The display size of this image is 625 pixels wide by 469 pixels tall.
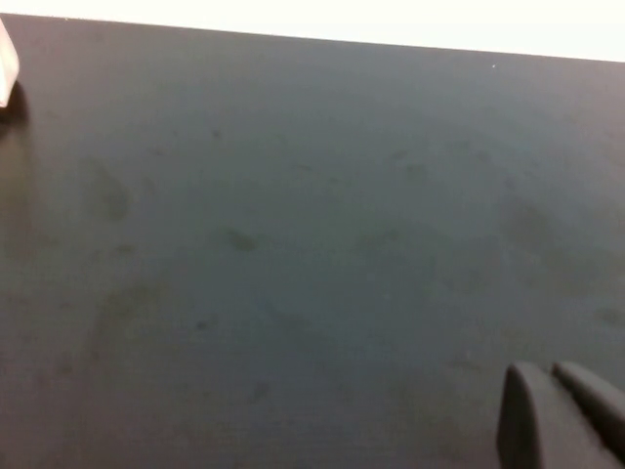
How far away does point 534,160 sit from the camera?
1.438 ft

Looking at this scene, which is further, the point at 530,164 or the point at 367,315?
the point at 530,164

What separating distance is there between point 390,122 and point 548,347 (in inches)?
8.64

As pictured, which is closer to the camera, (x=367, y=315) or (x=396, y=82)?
(x=367, y=315)

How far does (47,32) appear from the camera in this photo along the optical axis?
0.481 m

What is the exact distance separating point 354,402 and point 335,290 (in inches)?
2.86

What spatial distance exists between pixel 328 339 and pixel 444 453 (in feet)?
0.258

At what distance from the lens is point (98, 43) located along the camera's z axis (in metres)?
0.481

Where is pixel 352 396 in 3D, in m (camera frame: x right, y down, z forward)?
(0.019, 0.070, 0.279)

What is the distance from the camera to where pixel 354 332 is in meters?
0.311

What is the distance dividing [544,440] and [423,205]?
0.312m

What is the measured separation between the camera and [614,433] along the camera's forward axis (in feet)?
0.301

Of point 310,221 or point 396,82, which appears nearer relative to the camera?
point 310,221

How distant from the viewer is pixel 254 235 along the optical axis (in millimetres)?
352

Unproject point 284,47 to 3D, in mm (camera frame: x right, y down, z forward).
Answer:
(-23, -176, 523)

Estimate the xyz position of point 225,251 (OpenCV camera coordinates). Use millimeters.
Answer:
(-49, 2, 339)

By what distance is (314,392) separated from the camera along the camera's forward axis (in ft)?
0.909

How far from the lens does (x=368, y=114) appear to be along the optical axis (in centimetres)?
46.4

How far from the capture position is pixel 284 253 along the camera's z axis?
346 mm

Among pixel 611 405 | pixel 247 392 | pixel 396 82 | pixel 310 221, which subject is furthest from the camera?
pixel 396 82

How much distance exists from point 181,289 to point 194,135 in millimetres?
142

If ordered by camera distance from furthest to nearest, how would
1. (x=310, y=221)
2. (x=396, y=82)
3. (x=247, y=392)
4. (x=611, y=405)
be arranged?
(x=396, y=82) → (x=310, y=221) → (x=247, y=392) → (x=611, y=405)

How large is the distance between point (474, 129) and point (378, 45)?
14.2 centimetres
